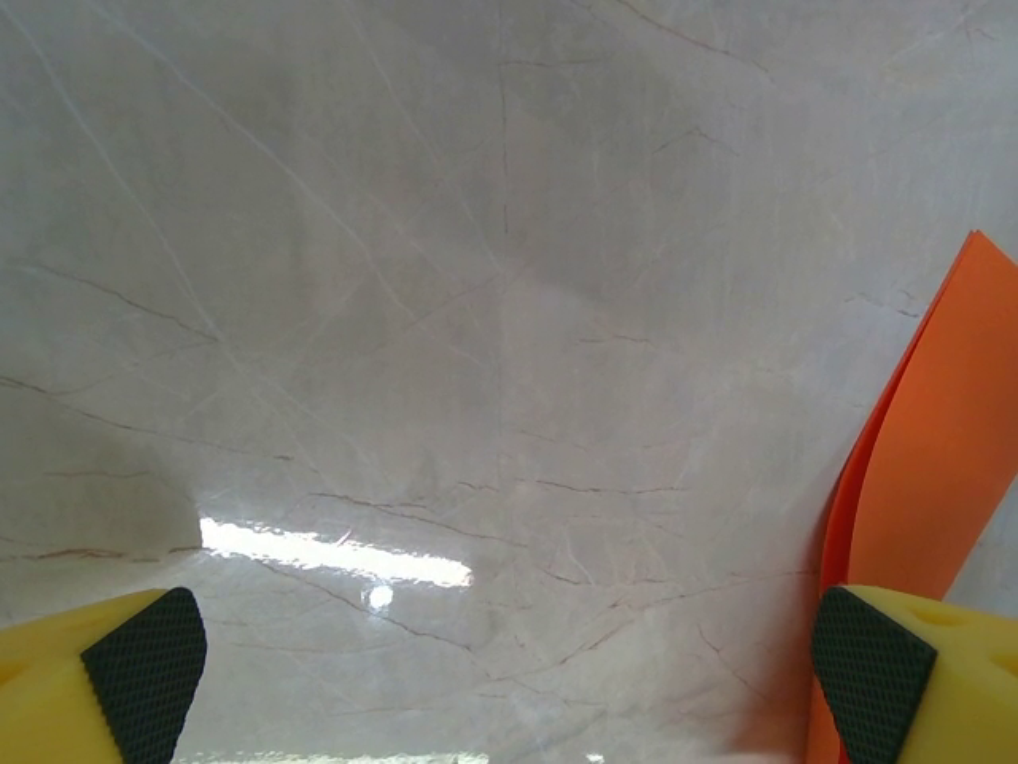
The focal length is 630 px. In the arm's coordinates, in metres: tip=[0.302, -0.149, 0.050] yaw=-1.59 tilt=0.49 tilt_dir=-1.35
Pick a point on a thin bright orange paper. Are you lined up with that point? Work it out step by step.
Thin bright orange paper: at (931, 468)
Spot straight below the gripper: (423, 514)
Gap right in the image ≈ 0.171 m
Gap up in the image ≈ -0.029 m, after correcting for the viewing angle (in raw pixels, the point is above the landing spot)
Image right, in the arm's axes = (cos(yaw), sin(yaw)) = (cos(-1.59), sin(-1.59)) = (-0.019, -1.000)
Image up, in the arm's axes = (-sin(yaw), cos(yaw)) = (1.000, -0.019)
Move = gap right × image right + gap up × image up = 0.171 × (-0.019, -1.000) + (-0.029) × (1.000, -0.019) = (-0.032, -0.170) m
Target = tip + move = (0.302, -0.149) + (-0.032, -0.170) = (0.270, -0.319) m
Length of the move = √((-0.032)² + (-0.170)²) = 0.173 m
Lined up (within 0.02 m)? 0.173 ≥ 0.02, so no
